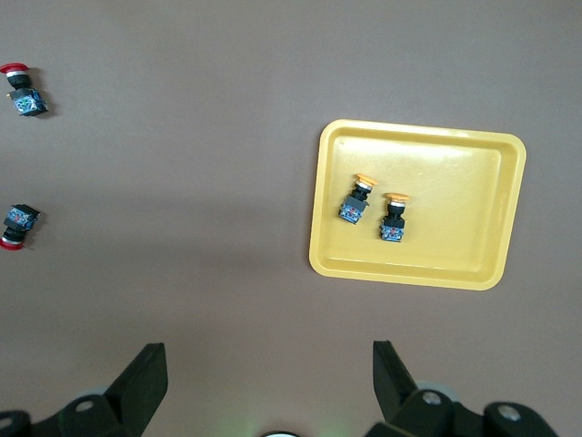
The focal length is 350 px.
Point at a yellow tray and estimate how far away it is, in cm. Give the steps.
Position in the image: (459, 177)
Endpoints: (315, 196), (514, 213)
Span in the image = sqrt((514 - 315)**2 + (213 - 196)**2) = 200 px
Real span ~ 33.4 cm
Depth = focal length * real span / span in the image = 350 * 33.4 / 200 = 58.5 cm
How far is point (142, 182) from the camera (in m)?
0.62
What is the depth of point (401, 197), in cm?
57.7
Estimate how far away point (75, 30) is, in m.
0.58
